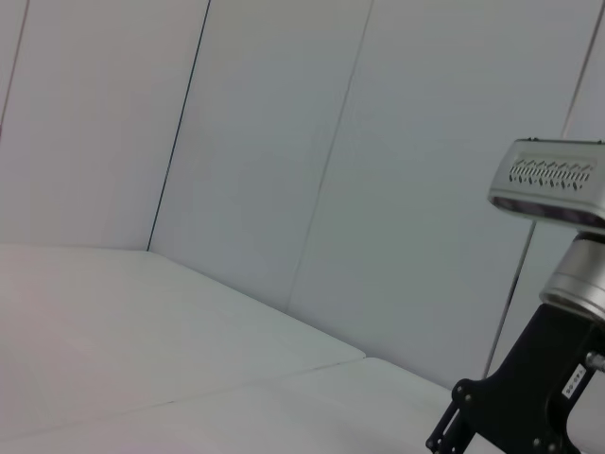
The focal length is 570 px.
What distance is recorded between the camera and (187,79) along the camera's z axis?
3.959 ft

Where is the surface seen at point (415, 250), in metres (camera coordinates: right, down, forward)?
(0.196, 0.032, 0.946)

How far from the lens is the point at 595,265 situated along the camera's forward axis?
1.356 feet

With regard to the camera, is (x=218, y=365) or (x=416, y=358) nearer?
(x=218, y=365)

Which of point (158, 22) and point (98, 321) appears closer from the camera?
point (98, 321)

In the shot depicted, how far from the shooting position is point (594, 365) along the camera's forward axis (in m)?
0.393

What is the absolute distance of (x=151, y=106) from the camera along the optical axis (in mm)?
1155

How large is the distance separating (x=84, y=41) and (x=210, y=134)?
297mm

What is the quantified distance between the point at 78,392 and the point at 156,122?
0.723m

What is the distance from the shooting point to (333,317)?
102.4 centimetres

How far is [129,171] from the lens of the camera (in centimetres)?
115.7

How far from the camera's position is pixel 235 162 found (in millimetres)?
1160

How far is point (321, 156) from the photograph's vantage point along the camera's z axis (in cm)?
105.6

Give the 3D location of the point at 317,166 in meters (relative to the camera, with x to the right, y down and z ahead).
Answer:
(0.039, -0.118, 1.059)

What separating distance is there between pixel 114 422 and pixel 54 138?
64.6cm

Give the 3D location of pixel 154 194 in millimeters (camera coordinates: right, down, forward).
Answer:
(-301, -78, 1227)

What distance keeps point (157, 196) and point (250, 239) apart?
249 mm

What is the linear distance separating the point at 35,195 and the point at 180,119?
1.131 feet

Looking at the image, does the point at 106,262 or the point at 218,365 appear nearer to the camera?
the point at 218,365

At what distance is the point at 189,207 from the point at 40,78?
1.250ft

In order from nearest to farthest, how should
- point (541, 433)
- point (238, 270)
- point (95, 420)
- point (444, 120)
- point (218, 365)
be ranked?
point (541, 433)
point (95, 420)
point (218, 365)
point (444, 120)
point (238, 270)

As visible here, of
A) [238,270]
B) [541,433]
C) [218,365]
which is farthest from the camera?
[238,270]

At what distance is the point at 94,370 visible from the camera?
61.8 centimetres
